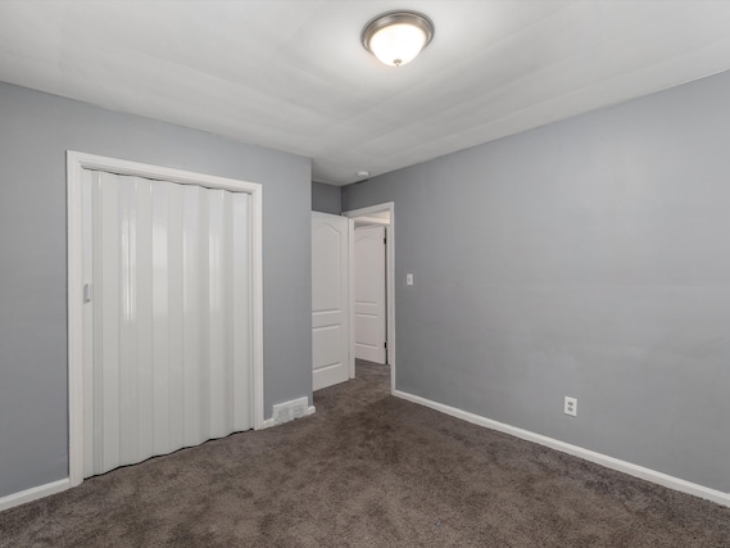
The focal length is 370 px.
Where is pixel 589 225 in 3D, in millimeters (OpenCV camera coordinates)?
(1550, -337, 2581)

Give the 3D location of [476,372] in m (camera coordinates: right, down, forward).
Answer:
(0.97, 0.86, 3.23)

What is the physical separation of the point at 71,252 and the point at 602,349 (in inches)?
137

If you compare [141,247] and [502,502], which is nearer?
[502,502]

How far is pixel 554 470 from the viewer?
2436mm

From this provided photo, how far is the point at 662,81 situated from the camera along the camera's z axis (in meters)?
2.18

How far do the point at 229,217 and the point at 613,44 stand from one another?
2665 mm

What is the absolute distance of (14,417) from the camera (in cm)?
201

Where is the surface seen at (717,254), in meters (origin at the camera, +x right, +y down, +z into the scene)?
(1.98, -0.11, 2.12)

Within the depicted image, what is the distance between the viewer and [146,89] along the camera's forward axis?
2113 millimetres

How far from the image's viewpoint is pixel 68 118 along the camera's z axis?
2.18 meters

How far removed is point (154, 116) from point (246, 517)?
2.57 m

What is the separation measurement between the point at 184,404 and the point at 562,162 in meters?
3.33

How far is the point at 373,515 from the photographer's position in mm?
1974

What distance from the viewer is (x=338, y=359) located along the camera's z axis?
14.4 feet

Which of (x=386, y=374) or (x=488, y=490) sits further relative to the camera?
(x=386, y=374)

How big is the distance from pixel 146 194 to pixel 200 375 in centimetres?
141

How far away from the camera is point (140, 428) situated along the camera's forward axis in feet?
8.22

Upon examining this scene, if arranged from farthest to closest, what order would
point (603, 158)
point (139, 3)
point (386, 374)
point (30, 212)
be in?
point (386, 374), point (603, 158), point (30, 212), point (139, 3)

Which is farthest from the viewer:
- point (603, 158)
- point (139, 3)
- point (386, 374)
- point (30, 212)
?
point (386, 374)

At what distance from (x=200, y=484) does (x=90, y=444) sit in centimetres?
76

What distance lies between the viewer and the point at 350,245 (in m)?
4.52

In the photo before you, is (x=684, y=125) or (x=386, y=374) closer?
(x=684, y=125)
